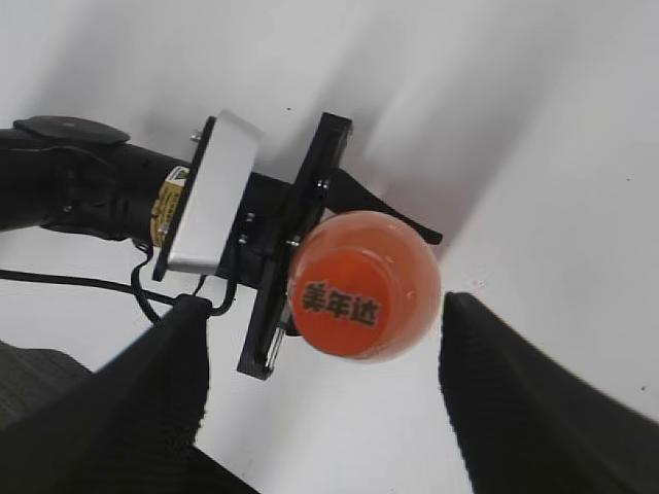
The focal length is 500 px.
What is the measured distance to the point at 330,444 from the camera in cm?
38.1

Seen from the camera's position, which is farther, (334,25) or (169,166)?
(334,25)

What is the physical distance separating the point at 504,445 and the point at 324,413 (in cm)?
31.7

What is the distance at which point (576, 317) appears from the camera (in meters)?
0.35

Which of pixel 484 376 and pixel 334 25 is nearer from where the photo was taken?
pixel 484 376

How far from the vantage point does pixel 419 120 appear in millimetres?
368

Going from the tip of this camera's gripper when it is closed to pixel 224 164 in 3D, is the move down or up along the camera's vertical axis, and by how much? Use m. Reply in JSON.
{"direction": "up", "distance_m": 0.053}

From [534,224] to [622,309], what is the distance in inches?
3.10

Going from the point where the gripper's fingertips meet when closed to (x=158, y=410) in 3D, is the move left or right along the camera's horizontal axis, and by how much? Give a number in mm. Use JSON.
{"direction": "left", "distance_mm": 29}

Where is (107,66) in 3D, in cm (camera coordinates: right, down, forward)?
(-18.5, -13.3, 42.0)

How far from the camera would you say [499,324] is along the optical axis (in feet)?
0.33

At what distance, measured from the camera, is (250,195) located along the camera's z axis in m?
0.28

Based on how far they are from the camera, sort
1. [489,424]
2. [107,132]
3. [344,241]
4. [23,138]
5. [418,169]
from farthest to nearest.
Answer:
[418,169] → [107,132] → [23,138] → [344,241] → [489,424]

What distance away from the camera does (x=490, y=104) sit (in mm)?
358

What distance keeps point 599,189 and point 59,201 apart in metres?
0.34

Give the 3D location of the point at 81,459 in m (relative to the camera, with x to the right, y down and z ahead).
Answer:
(-0.031, 0.028, 0.062)

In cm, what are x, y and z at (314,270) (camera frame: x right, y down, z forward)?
(-0.5, 1.2, 14.4)

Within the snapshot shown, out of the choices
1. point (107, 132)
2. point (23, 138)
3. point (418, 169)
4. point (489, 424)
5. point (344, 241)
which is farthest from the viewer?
point (418, 169)

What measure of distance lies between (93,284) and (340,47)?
0.801ft

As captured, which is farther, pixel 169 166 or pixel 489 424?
pixel 169 166

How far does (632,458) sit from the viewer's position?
6.1 centimetres

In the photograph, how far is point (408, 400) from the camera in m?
0.37

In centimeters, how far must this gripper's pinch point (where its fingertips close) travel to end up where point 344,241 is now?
5.8

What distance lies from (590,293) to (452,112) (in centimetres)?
15.6

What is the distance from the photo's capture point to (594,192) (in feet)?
1.13

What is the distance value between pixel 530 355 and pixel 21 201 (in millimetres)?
265

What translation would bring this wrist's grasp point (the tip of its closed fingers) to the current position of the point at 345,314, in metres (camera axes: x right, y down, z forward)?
(0.005, -0.002, 0.017)
